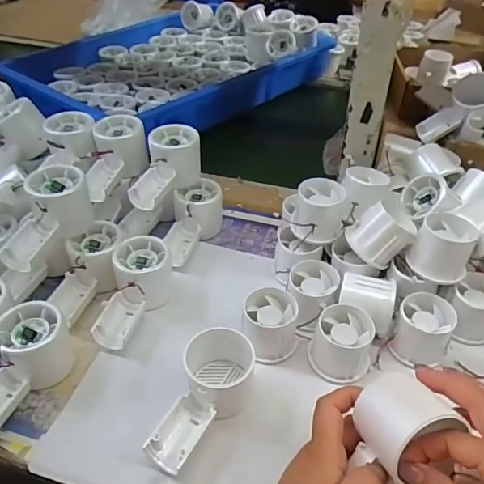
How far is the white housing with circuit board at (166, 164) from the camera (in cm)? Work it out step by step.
Endpoints: (182, 124), (150, 211)
True size: about 10.7 cm
Apparent size = sqrt((182 - 150)^2 + (211 - 124)^2) = 93 px
Focal length: about 460 px
Depth = focal length * true size / apparent size = 460 * 10.7 / 93 = 52.9 cm
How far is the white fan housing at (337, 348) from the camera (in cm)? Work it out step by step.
Endpoints: (341, 303), (341, 384)
True size: about 7.5 cm
Apparent size = 384 - 303 = 81 px
Depth = focal length * true size / apparent size = 460 * 7.5 / 81 = 42.6 cm
